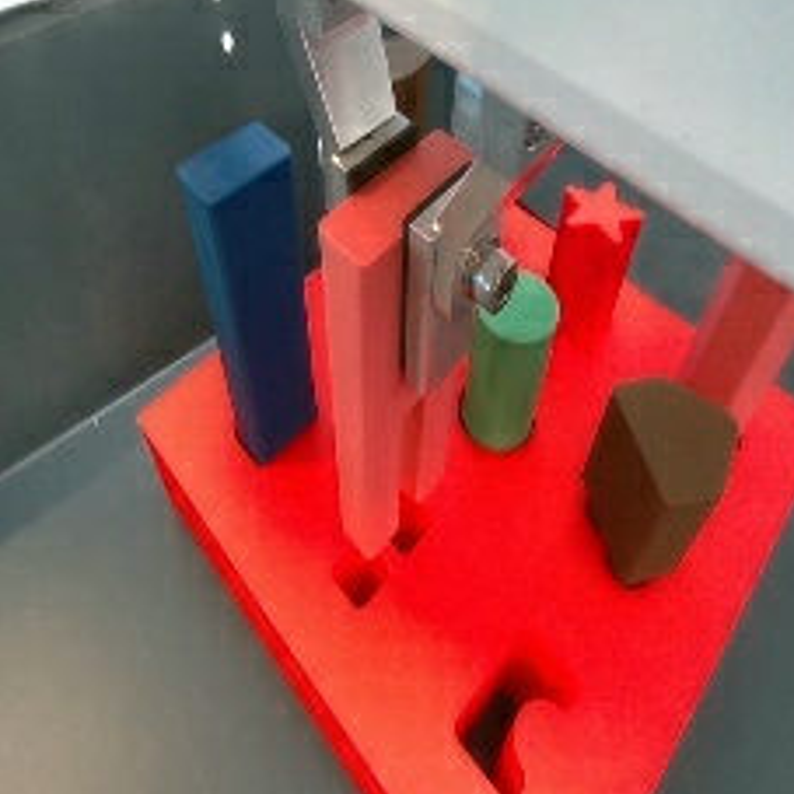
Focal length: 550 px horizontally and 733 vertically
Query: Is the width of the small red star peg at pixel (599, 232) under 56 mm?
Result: yes
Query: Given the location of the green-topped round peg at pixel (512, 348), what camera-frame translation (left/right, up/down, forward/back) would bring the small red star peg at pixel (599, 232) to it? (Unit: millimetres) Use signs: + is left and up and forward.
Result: [46, -42, -31]
